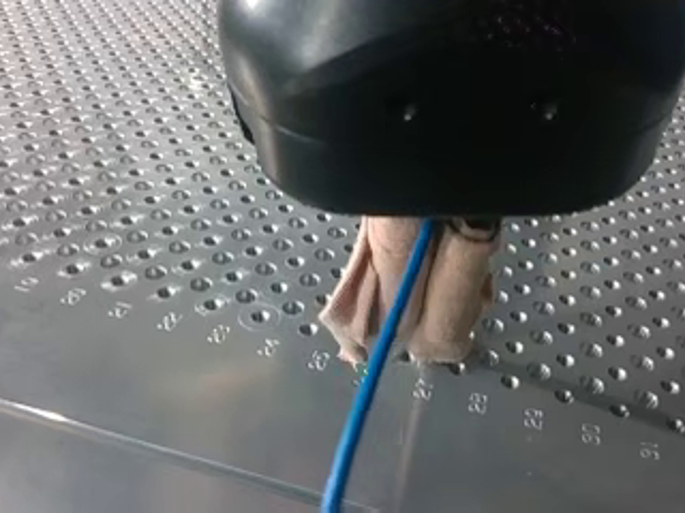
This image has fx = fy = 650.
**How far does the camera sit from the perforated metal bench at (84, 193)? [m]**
0.33 meters

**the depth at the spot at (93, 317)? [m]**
0.25 meters

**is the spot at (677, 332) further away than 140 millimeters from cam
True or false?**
true

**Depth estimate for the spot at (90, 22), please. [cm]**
53 centimeters

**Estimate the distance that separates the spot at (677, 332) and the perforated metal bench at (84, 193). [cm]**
28 centimeters

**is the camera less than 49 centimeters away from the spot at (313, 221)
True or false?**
true

